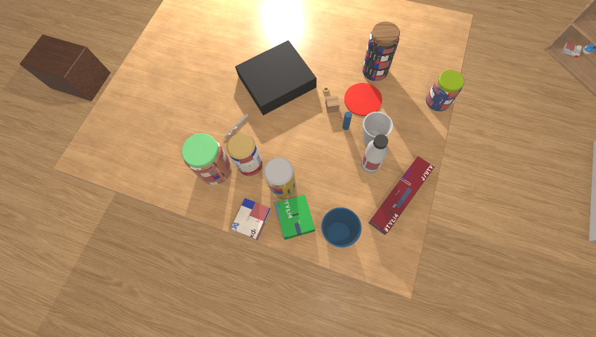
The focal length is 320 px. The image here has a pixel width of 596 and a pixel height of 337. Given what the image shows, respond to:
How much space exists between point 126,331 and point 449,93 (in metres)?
1.723

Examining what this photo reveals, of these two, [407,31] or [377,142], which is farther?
[407,31]

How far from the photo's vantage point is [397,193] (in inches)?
29.93

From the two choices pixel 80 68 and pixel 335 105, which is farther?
pixel 80 68

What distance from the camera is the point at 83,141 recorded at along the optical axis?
89.3cm

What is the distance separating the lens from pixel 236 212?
801 millimetres

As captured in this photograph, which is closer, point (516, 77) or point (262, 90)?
point (262, 90)

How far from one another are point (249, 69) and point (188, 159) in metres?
0.332

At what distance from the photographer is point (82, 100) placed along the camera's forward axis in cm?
204.6

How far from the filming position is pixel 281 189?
0.728 m

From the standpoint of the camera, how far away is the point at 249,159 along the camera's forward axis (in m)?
0.738

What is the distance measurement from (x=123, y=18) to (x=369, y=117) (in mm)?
2245

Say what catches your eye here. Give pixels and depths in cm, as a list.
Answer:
- cube (332, 104): 86.1 cm
- jar (380, 50): 79.9 cm
- coaster (363, 99): 89.4 cm

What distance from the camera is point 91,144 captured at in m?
0.888

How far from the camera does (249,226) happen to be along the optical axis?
29.82 inches

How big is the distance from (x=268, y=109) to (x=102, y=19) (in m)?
2.112

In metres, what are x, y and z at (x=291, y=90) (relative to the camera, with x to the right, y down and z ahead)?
(-0.018, -0.211, 0.867)

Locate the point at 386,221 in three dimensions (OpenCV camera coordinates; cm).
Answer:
(20.3, 12.1, 73.8)
